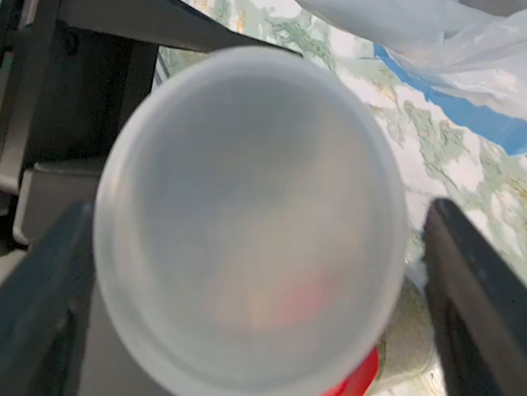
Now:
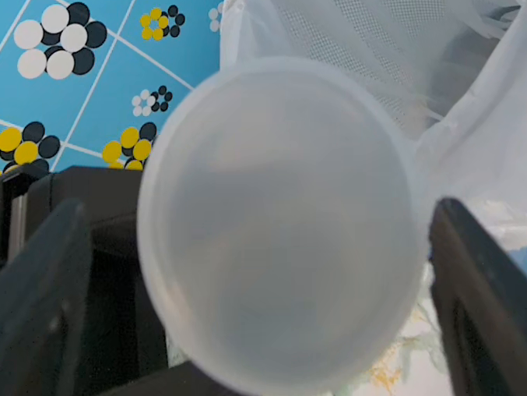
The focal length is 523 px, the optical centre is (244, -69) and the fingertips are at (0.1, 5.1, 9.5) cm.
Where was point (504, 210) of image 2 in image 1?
[512, 83]
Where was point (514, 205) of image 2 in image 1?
[524, 83]
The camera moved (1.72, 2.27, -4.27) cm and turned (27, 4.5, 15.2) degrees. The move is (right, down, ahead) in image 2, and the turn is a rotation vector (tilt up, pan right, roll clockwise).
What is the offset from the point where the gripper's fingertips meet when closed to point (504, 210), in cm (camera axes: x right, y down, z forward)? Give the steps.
Match in image 1: (512, 83)
Lens distortion: small
Corrected for the turn = (512, 83) rotated by (-27, -4.5, -15.2) degrees = (595, 301)
Shift in x = 595 − 504 = 91 px
Pixels from centre = 595 − 244 = 351 px
Depth = (focal length × move right − pixels from centre × move ahead) / shift = (523 × 1.72 − 351 × (-4.27)) / 91 = (899.56 − (-1498.77)) / 91 = 2398.33 / 91 = 26.4 cm
Right of the camera ≈ 13.1 cm
Down from the camera ≈ 13.1 cm
Offset = (right, down, depth) − fingertips = (13.1, 13.1, 26.4) − (0.1, 5.1, 9.5) = (13.0, 8.0, 16.9) cm
Would the fingertips close on that exact spot? no
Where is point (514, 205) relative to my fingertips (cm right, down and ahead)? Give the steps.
Match in image 1: (524, 83)
Lens distortion: small
Corrected for the turn = (524, 83) rotated by (-27, -4.5, -15.2) degrees = (608, 296)
Shift in x = 608 − 514 = 94 px
Pixels from centre = 608 − 244 = 364 px
Depth = (focal length × move right − pixels from centre × move ahead) / shift = (523 × 1.72 − 364 × (-4.27)) / 94 = (899.56 − (-1554.28)) / 94 = 2453.84 / 94 = 26.1 cm
Right of the camera ≈ 13.4 cm
Down from the camera ≈ 12.8 cm
Offset = (right, down, depth) − fingertips = (13.4, 12.8, 26.1) − (0.1, 5.1, 9.5) = (13.3, 7.7, 16.6) cm
Would the fingertips close on that exact spot? no
